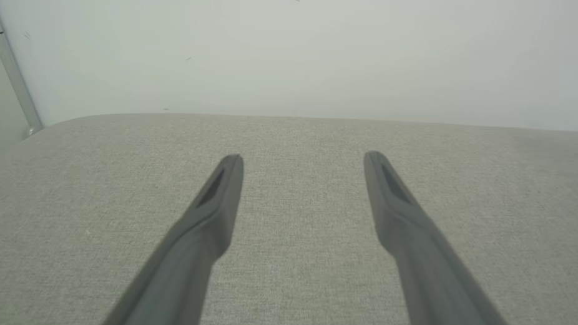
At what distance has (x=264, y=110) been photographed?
66.0cm

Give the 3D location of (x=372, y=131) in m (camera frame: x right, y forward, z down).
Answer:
(0.122, 0.441, -0.046)

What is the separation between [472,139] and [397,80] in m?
0.233

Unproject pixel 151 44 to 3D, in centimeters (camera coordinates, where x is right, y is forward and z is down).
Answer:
(-26.5, 59.6, -22.9)

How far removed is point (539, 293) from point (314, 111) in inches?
19.79

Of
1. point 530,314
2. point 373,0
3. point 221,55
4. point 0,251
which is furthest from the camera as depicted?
point 221,55

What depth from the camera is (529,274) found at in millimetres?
235

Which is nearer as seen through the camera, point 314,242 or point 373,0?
point 314,242

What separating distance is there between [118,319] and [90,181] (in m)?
0.323

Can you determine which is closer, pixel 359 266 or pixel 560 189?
pixel 359 266

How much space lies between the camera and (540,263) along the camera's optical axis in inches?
9.56

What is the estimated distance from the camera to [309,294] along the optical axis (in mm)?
227

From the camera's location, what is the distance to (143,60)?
0.616 meters

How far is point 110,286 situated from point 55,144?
271 millimetres

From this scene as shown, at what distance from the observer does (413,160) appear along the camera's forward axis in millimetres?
368

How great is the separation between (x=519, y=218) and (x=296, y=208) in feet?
0.729

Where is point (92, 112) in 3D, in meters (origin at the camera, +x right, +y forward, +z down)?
(-0.426, 0.691, -0.110)

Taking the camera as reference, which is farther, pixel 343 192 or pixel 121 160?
pixel 121 160

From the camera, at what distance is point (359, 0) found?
20.86 inches

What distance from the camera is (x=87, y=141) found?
0.415m

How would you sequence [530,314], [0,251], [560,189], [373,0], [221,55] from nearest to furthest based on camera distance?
[530,314], [0,251], [560,189], [373,0], [221,55]

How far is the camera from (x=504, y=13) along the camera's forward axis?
526 mm
